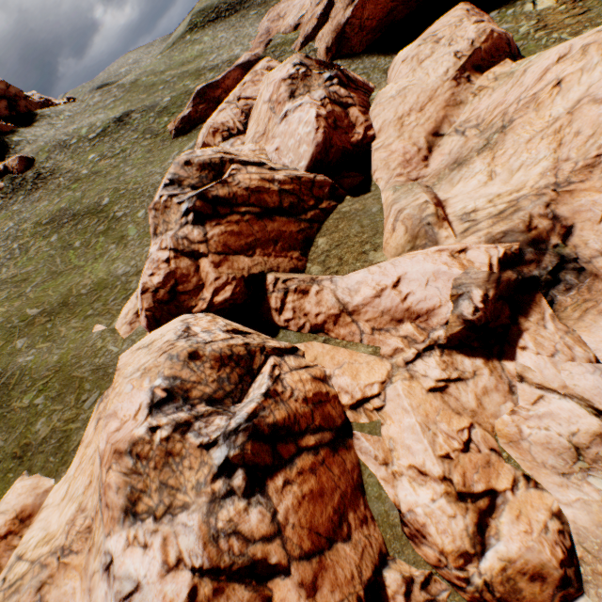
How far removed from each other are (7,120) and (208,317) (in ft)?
214

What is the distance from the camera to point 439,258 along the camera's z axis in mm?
15539

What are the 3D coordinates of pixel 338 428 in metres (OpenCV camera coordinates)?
(1.73, 5.95, 14.05)

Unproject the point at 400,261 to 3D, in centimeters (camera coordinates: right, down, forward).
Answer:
(554, -218, 1681)

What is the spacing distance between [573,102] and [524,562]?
813 inches

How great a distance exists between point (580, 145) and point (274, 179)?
17.6 meters

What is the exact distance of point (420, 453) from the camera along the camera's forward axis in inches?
485

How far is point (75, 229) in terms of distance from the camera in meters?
34.1

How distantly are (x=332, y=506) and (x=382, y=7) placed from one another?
46.9 m

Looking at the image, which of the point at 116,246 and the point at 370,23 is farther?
the point at 370,23

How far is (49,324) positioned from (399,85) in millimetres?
36115

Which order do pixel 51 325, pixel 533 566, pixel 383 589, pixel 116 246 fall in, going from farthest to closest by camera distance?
pixel 116 246, pixel 51 325, pixel 383 589, pixel 533 566

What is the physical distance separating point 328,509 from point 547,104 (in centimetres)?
2301

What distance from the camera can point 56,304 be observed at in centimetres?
2677

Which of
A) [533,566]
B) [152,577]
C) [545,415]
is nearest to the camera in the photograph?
[152,577]

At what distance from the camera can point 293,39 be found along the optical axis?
4309cm

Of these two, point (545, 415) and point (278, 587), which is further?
point (545, 415)

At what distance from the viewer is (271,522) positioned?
10.1m

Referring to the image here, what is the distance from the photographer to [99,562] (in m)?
11.0

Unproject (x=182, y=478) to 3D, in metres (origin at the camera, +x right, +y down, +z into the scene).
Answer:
(-4.19, 6.25, 10.61)

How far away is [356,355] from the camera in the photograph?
16547 mm

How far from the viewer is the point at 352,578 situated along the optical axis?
10250mm

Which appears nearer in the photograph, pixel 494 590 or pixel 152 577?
pixel 152 577
